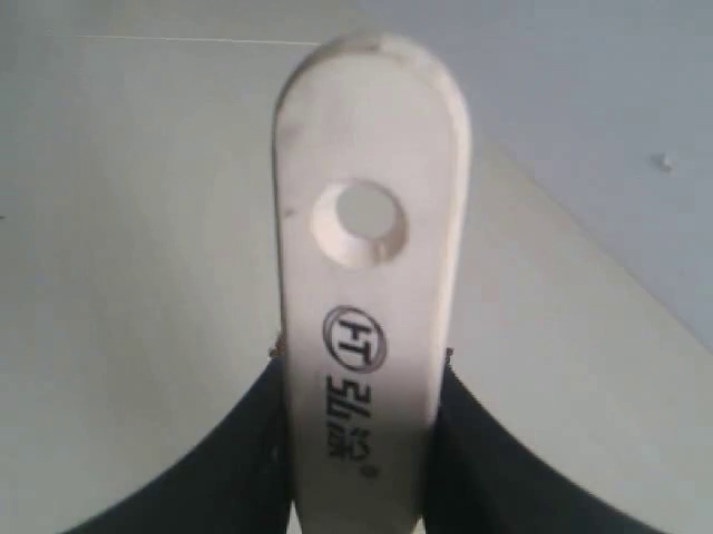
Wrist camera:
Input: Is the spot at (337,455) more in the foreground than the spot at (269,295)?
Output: Yes
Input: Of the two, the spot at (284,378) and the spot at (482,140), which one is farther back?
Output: The spot at (482,140)
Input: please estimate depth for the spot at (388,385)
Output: 8.2 cm
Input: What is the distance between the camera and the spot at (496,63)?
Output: 78.5 cm
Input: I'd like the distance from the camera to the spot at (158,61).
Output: 75.4 cm
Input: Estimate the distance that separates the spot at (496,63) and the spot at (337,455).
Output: 78.3 cm
